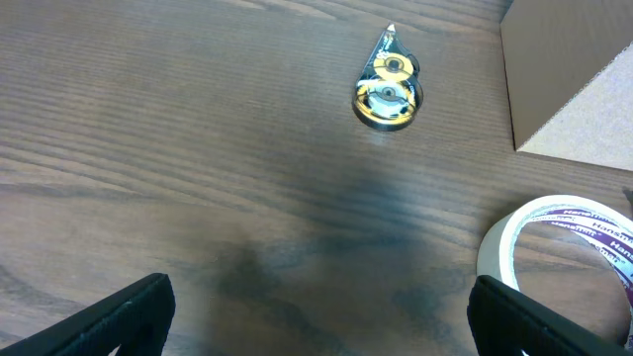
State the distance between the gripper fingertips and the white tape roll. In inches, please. approximately 6.4 inches
